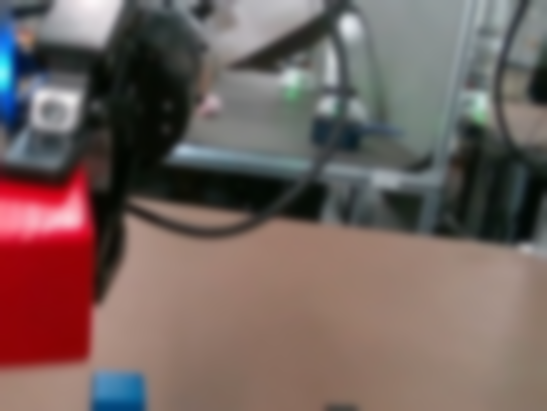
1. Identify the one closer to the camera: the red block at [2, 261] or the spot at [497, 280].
The red block at [2, 261].
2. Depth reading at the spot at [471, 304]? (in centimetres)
Roughly 111.1 centimetres.
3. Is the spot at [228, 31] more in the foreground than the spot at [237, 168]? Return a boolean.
True
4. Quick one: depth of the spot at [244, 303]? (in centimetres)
Roughly 97.8 centimetres.
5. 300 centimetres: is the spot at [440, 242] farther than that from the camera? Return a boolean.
False
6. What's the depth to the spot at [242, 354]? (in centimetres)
Roughly 83.3 centimetres.
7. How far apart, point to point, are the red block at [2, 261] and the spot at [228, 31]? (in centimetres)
Roughly 23.5 centimetres.
